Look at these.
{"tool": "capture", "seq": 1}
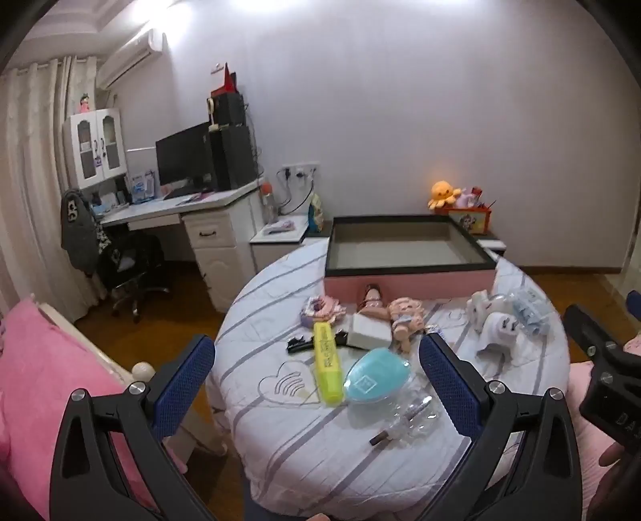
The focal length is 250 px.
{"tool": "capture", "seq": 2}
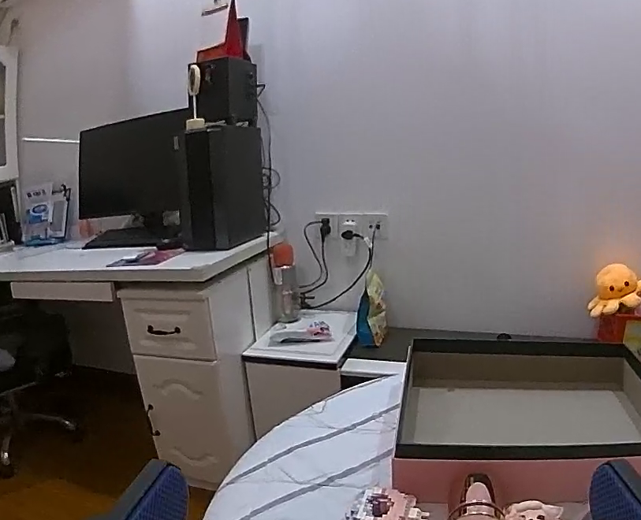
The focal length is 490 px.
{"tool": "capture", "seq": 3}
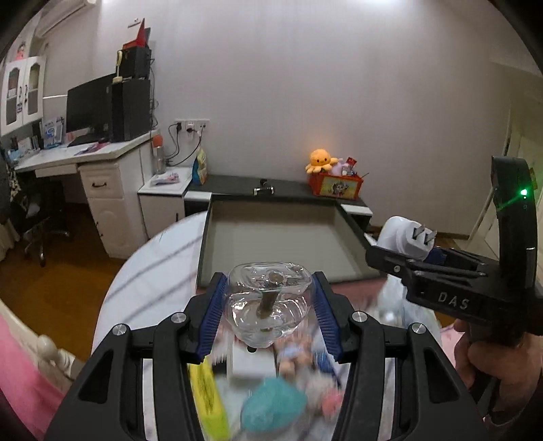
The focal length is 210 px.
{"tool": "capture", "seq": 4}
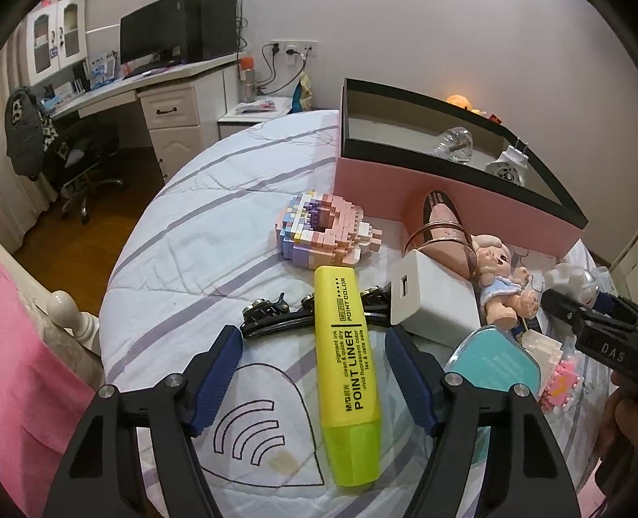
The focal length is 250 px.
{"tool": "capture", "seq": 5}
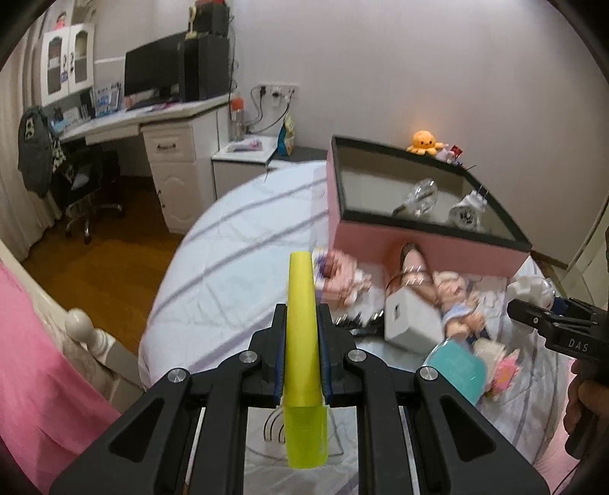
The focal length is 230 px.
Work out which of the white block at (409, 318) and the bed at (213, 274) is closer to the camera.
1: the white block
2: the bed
1
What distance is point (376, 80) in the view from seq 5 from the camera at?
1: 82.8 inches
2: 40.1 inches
2
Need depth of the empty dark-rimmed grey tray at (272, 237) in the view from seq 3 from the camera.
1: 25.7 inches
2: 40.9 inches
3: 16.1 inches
3
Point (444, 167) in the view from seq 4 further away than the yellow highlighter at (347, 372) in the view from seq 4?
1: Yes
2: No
1
